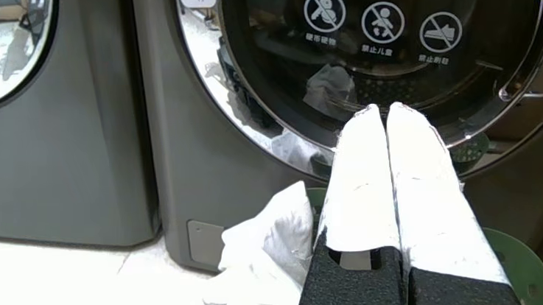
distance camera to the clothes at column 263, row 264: 60.5 cm
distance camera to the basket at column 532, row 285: 63.3 cm
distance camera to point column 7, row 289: 95.2 cm
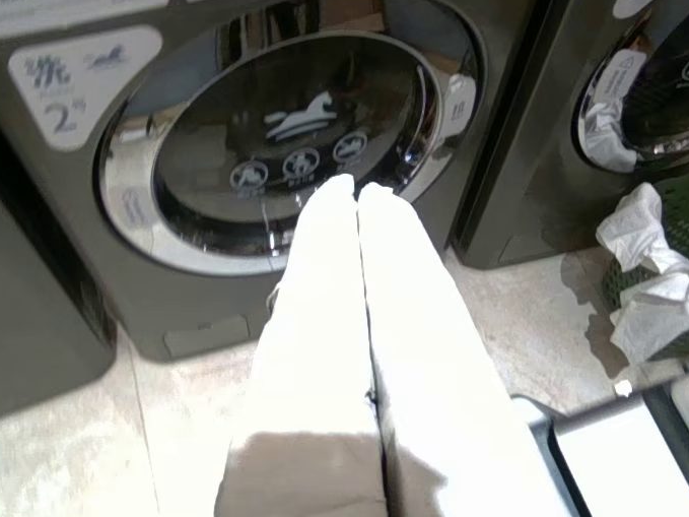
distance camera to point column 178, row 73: 71.7 cm
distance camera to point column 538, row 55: 97.6 cm
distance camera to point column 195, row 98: 76.2 cm
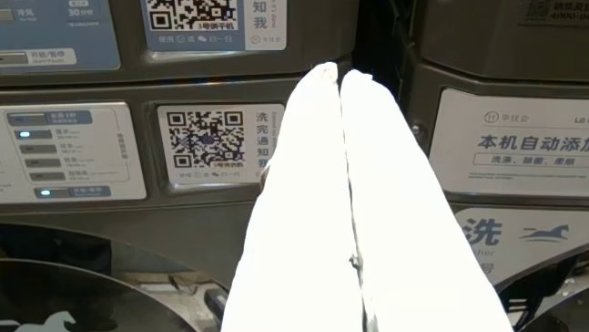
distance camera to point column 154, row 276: 62.2 cm
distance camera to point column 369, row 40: 49.7 cm
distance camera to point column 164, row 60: 43.0 cm
